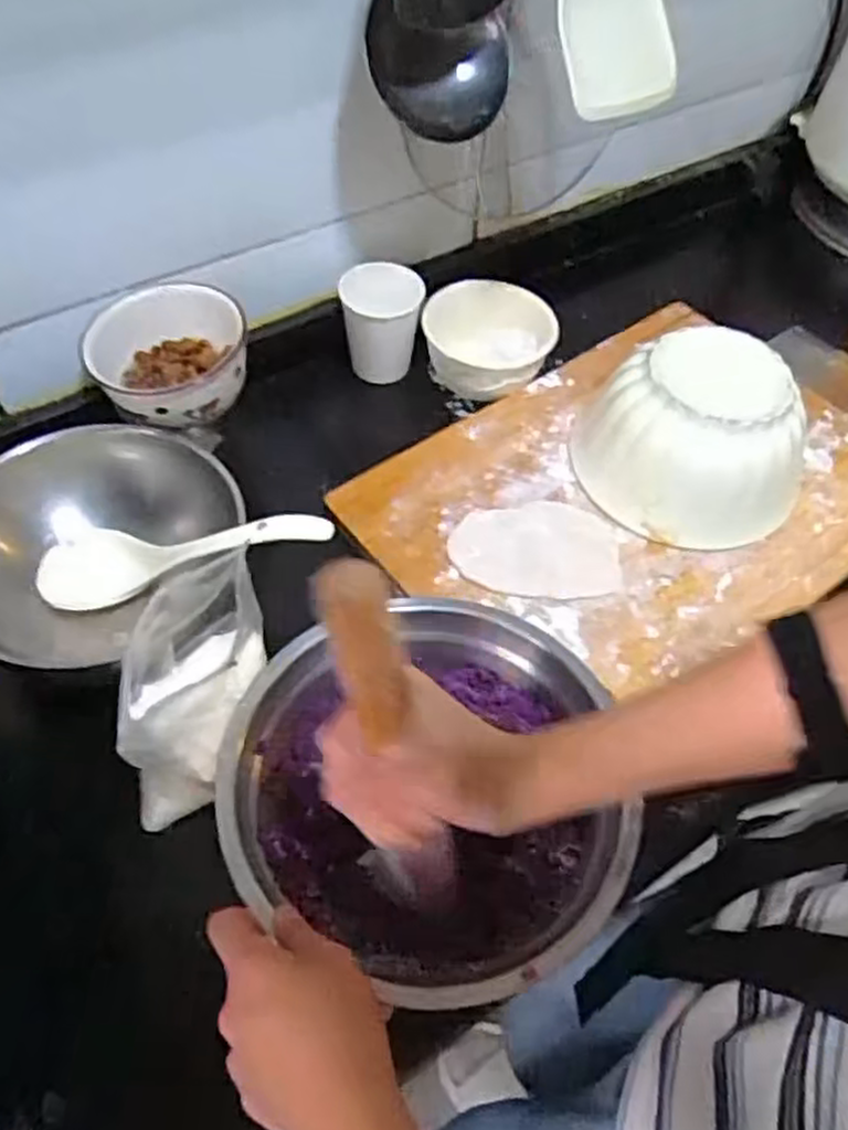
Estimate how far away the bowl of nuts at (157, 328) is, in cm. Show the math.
Edges: (80, 354), (247, 354)
Actual size ≈ 12.5 cm
Size in pixels = 247 - 80 = 167 px
Focal length ≈ 830 px
Distance from the camera = focal length * actual size / size in pixels = 830 * 12.5 / 167 = 62.1 cm
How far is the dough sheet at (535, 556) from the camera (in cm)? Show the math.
Edges: (446, 550), (619, 550)
Actual size ≈ 13.2 cm
Size in pixels = 619 - 446 = 173 px
Distance from the camera = focal length * actual size / size in pixels = 830 * 13.2 / 173 = 63.3 cm
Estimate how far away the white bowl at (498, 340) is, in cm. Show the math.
Edges: (421, 328), (560, 328)
Actual size ≈ 12.5 cm
Size in pixels = 560 - 421 = 139 px
Distance from the camera = focal length * actual size / size in pixels = 830 * 12.5 / 139 = 74.6 cm
